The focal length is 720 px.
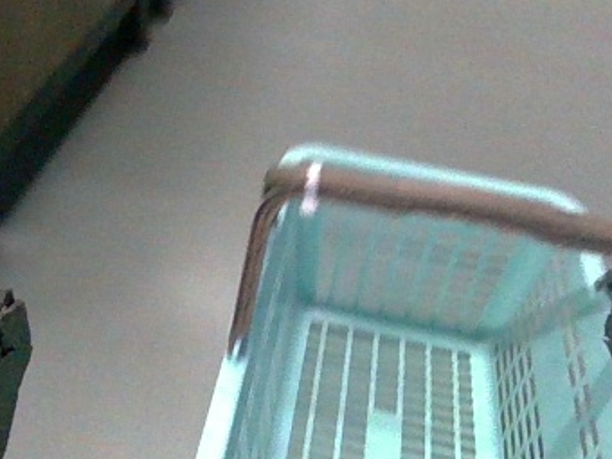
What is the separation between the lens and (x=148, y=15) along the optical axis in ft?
3.923

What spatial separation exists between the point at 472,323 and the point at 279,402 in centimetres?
22.6

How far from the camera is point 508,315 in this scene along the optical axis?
0.757 metres

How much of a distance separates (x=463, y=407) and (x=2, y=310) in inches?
27.31

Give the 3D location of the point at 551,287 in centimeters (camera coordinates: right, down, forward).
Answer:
(22.1, 5.1, 67.9)

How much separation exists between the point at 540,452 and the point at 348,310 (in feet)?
0.813

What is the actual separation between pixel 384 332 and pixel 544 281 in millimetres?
178

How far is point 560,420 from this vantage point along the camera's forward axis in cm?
60.0

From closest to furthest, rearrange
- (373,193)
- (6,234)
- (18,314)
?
(18,314)
(373,193)
(6,234)

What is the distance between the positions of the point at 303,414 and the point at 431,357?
156 mm

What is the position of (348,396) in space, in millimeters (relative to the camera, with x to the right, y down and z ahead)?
(40, 163, 725)

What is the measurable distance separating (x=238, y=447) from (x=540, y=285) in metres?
0.346

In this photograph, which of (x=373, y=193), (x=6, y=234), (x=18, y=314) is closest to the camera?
(x=18, y=314)

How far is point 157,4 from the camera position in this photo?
1.260 meters

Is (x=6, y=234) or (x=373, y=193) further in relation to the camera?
(x=6, y=234)

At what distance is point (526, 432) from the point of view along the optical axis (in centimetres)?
66.0

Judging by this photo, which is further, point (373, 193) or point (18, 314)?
point (373, 193)

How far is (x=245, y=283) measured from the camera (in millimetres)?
483

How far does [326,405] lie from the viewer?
715mm

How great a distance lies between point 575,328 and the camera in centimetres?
61.7

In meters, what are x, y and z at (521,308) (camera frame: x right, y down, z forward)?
(0.210, 0.077, 0.738)

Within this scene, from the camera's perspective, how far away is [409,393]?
0.739 metres
